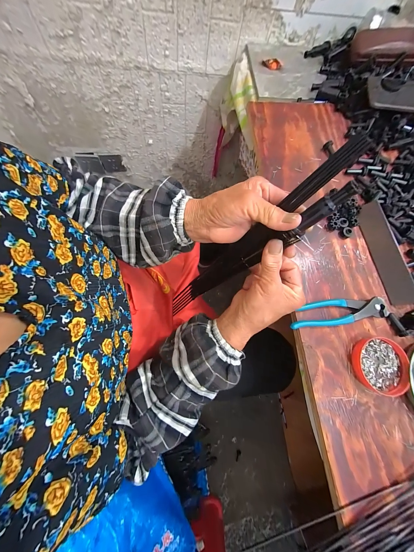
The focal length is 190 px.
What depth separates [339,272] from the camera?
34.2 centimetres

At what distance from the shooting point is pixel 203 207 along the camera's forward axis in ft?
0.754

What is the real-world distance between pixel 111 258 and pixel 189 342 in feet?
0.521

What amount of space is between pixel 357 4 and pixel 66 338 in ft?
3.006

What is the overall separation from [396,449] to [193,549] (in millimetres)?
676

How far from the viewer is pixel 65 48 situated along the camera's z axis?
1.601 ft

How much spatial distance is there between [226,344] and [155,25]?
74.9cm

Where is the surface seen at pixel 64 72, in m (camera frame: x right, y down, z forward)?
(-0.390, -0.555, 0.531)

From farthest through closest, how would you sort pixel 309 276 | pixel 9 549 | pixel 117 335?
pixel 309 276 → pixel 117 335 → pixel 9 549

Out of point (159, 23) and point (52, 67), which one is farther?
point (52, 67)

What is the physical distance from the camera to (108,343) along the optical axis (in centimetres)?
21.7

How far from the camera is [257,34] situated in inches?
19.72

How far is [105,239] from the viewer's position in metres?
0.266

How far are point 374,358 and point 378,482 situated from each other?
15.9 centimetres

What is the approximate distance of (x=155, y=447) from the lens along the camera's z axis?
0.742 ft

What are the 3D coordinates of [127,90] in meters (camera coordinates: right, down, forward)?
(-0.241, -0.562, 0.589)

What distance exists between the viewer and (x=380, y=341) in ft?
1.011

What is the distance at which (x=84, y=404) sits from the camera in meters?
0.173

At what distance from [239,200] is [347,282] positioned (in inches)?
10.50

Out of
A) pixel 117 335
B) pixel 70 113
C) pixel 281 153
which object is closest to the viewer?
pixel 117 335

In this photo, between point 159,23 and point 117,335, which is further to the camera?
point 159,23

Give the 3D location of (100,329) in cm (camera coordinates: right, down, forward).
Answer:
(-11.4, 5.8, 20.9)

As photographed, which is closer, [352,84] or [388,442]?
[388,442]
